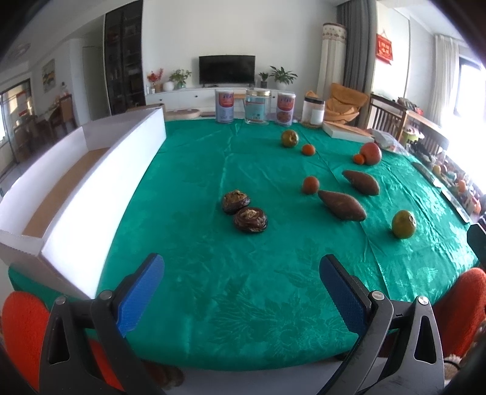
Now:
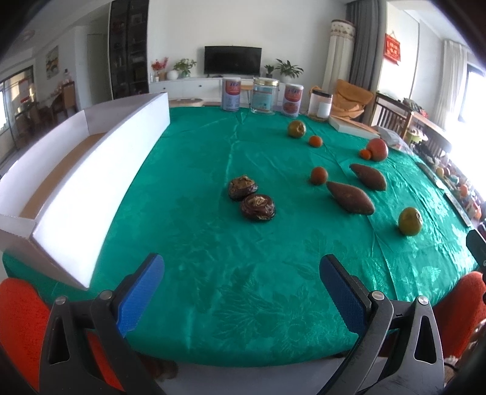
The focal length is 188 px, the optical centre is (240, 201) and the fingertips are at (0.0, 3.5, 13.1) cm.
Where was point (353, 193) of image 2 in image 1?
[344, 201]
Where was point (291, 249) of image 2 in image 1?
[283, 259]
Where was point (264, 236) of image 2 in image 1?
[257, 247]
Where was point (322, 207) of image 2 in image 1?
[314, 216]
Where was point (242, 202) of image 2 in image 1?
[235, 215]
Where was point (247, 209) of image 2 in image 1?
[240, 222]
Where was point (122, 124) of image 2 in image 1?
[119, 144]
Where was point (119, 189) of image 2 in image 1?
[120, 206]
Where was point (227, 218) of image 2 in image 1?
[221, 231]
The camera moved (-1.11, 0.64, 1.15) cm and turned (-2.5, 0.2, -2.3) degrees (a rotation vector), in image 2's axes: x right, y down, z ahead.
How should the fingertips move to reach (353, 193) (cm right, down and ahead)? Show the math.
Match in image 1: (344, 201)
Lens distortion: too large to triangulate
Depth by eye ≈ 24.7 cm
Right of the camera ≈ 16.9 cm
Down from the camera ≈ -1.2 cm
Offset = (right, down, depth) - fingertips = (16.9, -1.2, 24.7) - (0.0, 3.5, 13.1) = (16.9, -4.7, 11.6) cm
If I closed now, would that point be between the fingertips? no
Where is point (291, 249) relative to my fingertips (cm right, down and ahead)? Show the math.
Match in image 1: (283, 259)
Lens distortion: too large to triangulate
Depth by eye ≈ 20.9 cm
Right of the camera ≈ 5.9 cm
Down from the camera ≈ 5.7 cm
Offset = (right, down, depth) - fingertips = (5.9, 5.7, 20.9) - (0.0, 3.5, 13.1) = (5.9, 2.2, 7.8) cm
If I closed now, would that point be between the fingertips? no
